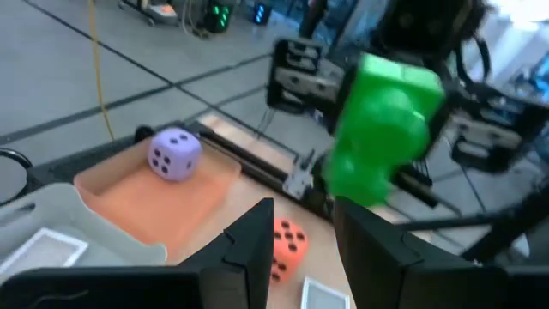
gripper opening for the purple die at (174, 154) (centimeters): 9.9
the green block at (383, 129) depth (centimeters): 10.2
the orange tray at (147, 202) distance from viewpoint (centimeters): 51.3
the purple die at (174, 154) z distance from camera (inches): 21.2
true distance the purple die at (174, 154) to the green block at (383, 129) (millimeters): 497
